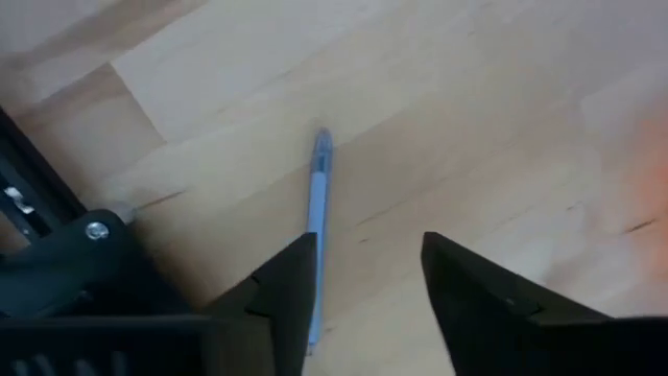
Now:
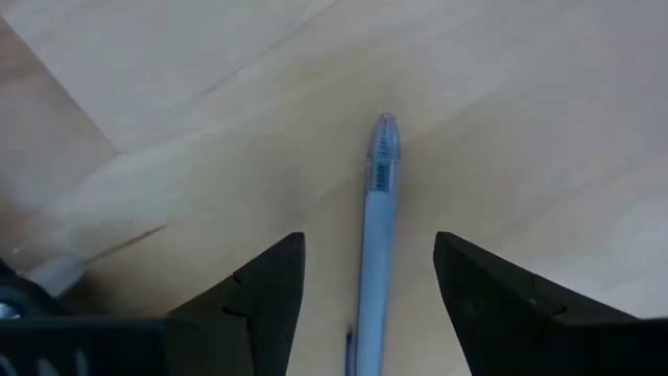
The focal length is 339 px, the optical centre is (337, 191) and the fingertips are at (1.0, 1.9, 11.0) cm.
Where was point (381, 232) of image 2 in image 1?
[319, 197]
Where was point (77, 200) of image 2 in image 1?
[134, 170]
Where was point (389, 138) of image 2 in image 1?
[326, 142]
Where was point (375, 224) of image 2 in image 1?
[316, 192]
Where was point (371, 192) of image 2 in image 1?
[314, 173]
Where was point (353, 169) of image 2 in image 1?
[304, 160]
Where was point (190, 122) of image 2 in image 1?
[209, 127]
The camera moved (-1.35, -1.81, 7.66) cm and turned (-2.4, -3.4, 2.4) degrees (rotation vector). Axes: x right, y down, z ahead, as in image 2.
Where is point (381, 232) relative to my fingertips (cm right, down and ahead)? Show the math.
Same point in image 1: (319, 197)
Lens distortion: small
Corrected for the turn = (319, 197) rotated by (2.4, 3.4, -2.4) degrees = (339, 183)
Shift in y = 183 - 232 = -49 px
Pixels from centre = 183 - 191 = -8 px
Depth = (focal length · move down - pixels from centre · move ahead) / shift = (339 · (-1.81) - (-8) · 7.66) / (-49) = (-613.59 - (-61.28)) / (-49) = -552.31 / (-49) = 11.3 cm
Right of the camera = (x - centre x) · depth / focal length = (381 - 337) · 11.3 / 339 = 1.5 cm
Down from the camera = (y - centre y) · depth / focal length = (232 - 191) · 11.3 / 339 = 1.4 cm
Offset = (right, down, depth) - fingertips = (1.5, 1.4, 11.3) - (1.0, 1.9, 11.0) = (0.5, -0.5, 0.3) cm
Would closing now pinch that exact spot? maybe
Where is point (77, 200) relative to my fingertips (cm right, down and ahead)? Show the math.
Same point in image 1: (134, 170)
Lens distortion: small
Corrected for the turn = (134, 170) rotated by (2.4, 3.4, -2.4) degrees = (159, 164)
Shift in x = 159 - 77 = 82 px
Pixels from centre = 159 - 337 = -178 px
Depth = (focal length · move right - pixels from centre · move ahead) / shift = (339 · (-1.35) - (-178) · 7.66) / 82 = (-457.65 - (-1363.48)) / 82 = 905.83 / 82 = 11.0 cm
Right of the camera = (x - centre x) · depth / focal length = (77 - 337) · 11.0 / 339 = -8.4 cm
Down from the camera = (y - centre y) · depth / focal length = (200 - 191) · 11.0 / 339 = 0.3 cm
Offset = (right, down, depth) - fingertips = (-8.4, 0.3, 11.0) - (1.0, 1.9, 11.0) = (-9.4, -1.6, 0.0) cm
Would closing now pinch that exact spot? no
